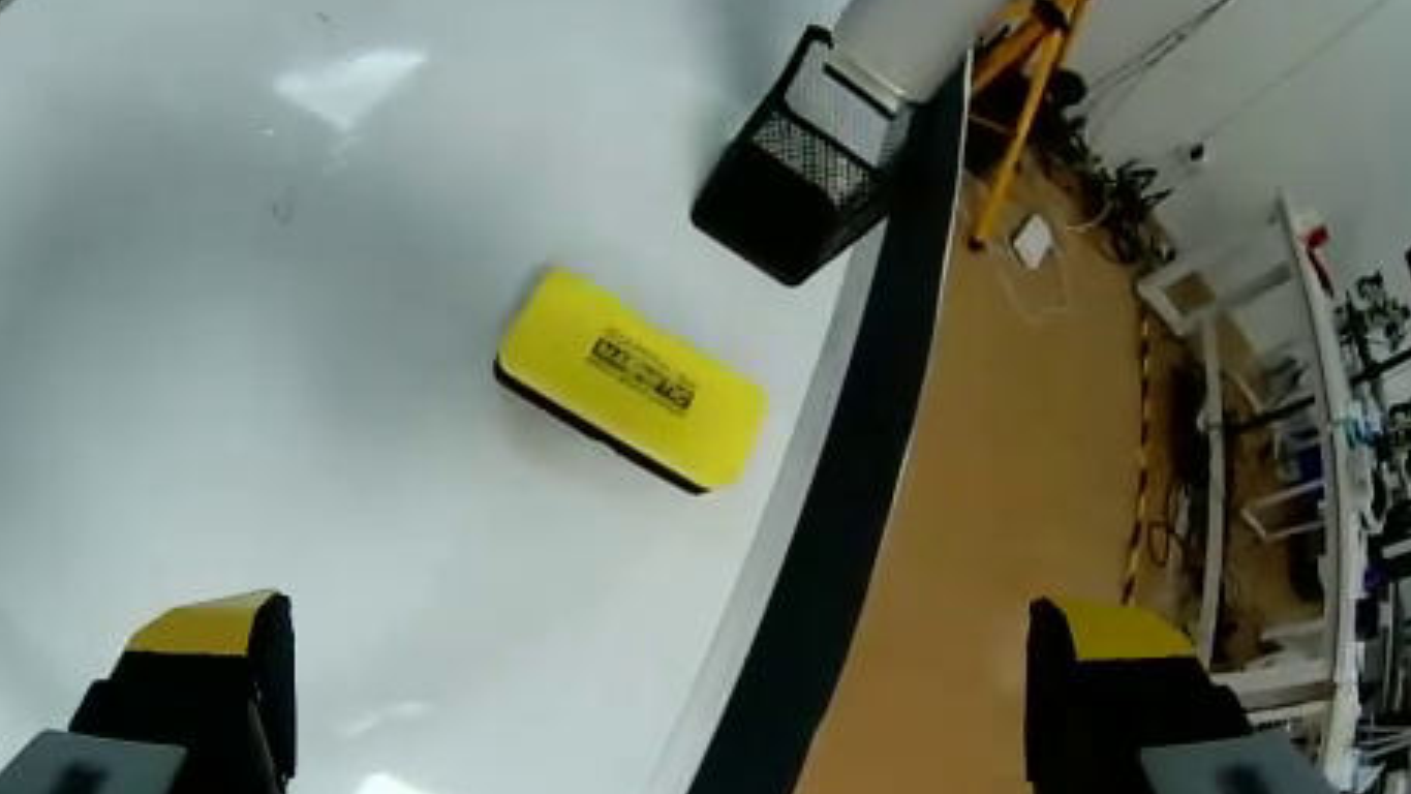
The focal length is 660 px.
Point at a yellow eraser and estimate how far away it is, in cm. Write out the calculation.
Location: (587, 358)
Opposite edges: (520, 316), (748, 453)
Size in pixels = √((748 - 520)² + (453 - 316)²) = 266 px
Actual size ≈ 11.1 cm
Depth = focal length · actual size / size in pixels = 660 · 11.1 / 266 = 27.5 cm
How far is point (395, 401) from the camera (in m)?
0.25
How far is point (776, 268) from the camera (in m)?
0.34
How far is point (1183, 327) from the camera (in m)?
2.01
